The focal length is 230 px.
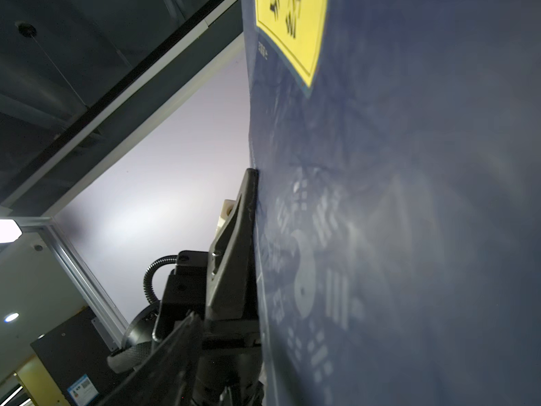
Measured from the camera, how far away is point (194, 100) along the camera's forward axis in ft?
2.36

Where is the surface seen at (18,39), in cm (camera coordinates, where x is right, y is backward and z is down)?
(-187.3, -178.7, -113.6)

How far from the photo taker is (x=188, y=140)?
0.71 meters

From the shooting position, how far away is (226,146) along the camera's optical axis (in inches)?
27.81

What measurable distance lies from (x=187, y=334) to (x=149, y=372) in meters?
0.02

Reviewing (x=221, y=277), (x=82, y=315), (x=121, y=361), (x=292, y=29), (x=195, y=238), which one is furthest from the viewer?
(x=82, y=315)

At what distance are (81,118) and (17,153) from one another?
73.5 centimetres

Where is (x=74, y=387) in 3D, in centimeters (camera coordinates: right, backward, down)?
(-54.3, -68.8, 48.0)

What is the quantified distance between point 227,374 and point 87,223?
753 mm

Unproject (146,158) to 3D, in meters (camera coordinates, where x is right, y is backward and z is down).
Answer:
(-0.371, -0.715, -0.128)

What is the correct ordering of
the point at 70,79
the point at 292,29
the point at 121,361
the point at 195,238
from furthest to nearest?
the point at 70,79 > the point at 195,238 > the point at 121,361 > the point at 292,29

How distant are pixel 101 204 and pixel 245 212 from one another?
2.466 ft

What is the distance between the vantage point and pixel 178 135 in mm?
715

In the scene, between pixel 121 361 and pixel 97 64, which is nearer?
pixel 121 361

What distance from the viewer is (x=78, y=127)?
5.884ft

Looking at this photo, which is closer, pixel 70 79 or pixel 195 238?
pixel 195 238

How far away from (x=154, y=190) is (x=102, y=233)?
0.19 metres

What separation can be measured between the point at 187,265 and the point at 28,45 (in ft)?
8.85

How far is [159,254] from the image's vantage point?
695mm

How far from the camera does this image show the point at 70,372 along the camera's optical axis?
693 millimetres

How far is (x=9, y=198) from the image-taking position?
5.944 feet

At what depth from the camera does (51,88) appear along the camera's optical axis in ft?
6.55

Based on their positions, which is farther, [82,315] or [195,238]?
[82,315]
